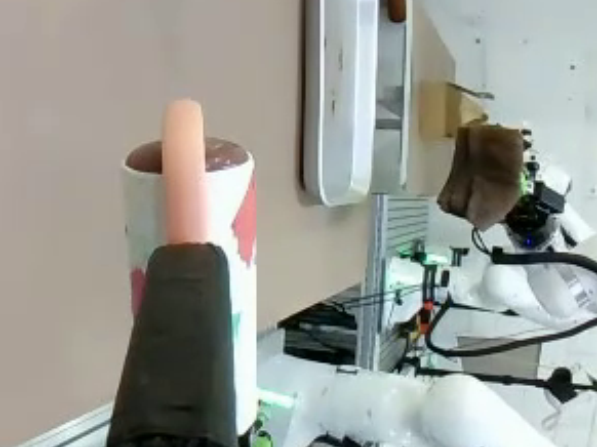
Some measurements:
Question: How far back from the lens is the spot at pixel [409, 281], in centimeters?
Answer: I'd say 241.7 cm.

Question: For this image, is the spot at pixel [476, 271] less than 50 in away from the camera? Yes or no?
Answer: no

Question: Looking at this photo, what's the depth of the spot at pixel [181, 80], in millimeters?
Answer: About 600 mm.

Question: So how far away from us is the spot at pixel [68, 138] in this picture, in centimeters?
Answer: The camera is 45.4 cm from the spot at pixel [68, 138].

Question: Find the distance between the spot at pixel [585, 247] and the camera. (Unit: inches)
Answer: Its depth is about 46.5 in.

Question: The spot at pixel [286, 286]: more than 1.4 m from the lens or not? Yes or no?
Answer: no

